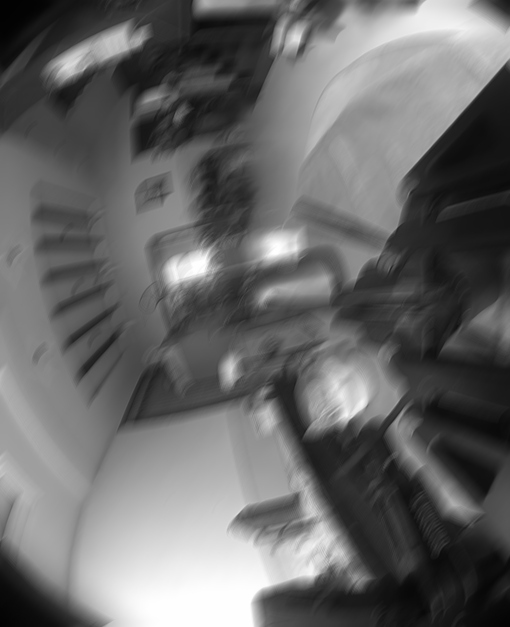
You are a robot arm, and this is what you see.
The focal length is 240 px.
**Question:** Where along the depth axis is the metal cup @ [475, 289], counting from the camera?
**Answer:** 15.7 cm

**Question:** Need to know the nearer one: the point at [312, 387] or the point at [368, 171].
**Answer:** the point at [368, 171]

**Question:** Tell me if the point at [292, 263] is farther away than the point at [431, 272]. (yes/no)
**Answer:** yes

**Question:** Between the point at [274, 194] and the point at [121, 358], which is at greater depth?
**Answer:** the point at [121, 358]

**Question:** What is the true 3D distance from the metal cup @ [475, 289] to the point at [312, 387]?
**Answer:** 41.9 cm

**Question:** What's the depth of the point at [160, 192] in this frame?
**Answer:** 383.6 cm

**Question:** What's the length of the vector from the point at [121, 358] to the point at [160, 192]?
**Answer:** 309.6 cm

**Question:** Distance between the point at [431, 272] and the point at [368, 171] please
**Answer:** 36.7 cm

